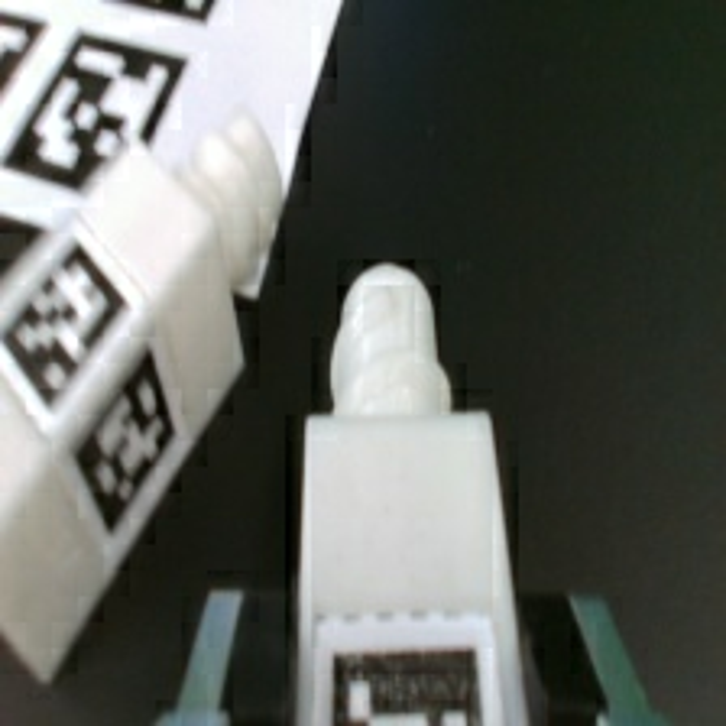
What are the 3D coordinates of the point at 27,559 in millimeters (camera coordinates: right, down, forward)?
(-66, 22, 99)

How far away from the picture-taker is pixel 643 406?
0.446 feet

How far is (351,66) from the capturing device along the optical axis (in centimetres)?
19.1

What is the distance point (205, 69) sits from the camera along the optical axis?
0.622 ft

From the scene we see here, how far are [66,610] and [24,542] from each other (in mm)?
18

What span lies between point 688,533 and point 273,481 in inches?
3.98

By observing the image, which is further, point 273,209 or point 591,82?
point 591,82

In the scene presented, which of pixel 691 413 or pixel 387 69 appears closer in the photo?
pixel 691 413

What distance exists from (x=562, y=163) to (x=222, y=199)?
110mm

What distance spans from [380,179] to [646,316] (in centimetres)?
8.3

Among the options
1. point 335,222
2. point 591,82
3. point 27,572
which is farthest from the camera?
point 591,82

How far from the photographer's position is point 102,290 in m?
0.110

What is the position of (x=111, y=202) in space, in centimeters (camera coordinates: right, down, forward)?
(-5.9, -2.0, 11.9)

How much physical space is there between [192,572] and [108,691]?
2.2cm

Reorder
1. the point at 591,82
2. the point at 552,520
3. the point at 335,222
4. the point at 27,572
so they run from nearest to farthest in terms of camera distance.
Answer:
the point at 27,572
the point at 552,520
the point at 335,222
the point at 591,82

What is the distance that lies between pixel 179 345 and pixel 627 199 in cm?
13.7

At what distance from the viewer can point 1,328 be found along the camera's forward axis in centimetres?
10.6

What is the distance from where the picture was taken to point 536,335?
14.5cm

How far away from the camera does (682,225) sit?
0.160m

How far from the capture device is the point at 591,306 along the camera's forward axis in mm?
148

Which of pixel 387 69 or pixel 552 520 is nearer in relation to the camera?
pixel 552 520

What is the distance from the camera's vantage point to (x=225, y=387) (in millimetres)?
136

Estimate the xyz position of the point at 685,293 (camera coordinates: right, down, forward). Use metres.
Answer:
(0.093, -0.011, 0.150)
